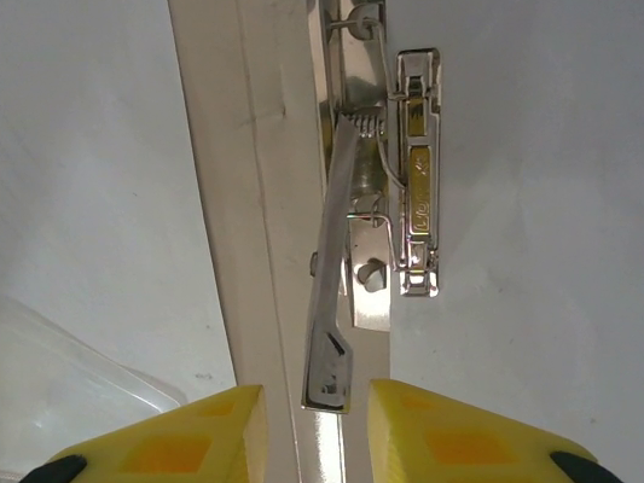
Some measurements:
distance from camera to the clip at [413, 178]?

0.133 metres

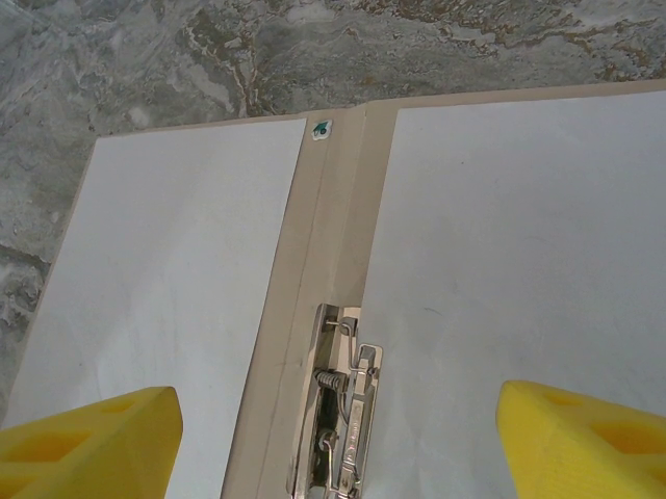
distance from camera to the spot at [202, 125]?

0.276 metres

